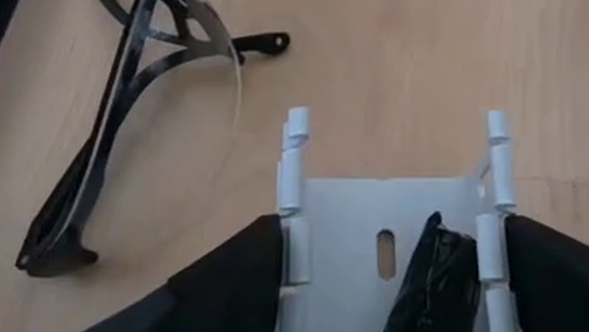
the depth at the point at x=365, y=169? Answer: 14.9 centimeters
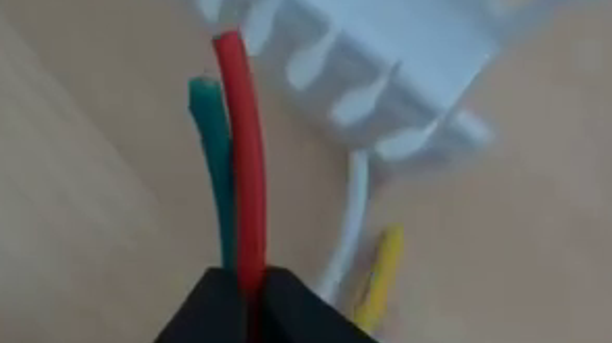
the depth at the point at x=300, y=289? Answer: 9.7 centimeters
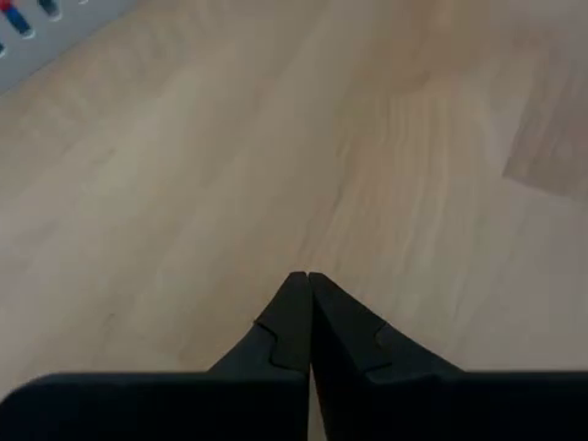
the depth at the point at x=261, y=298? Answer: 11.6 centimeters
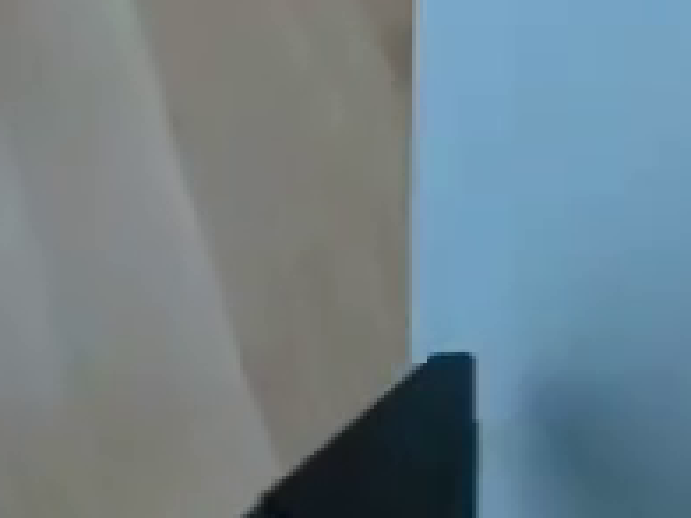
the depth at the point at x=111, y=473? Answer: 18.1 centimeters
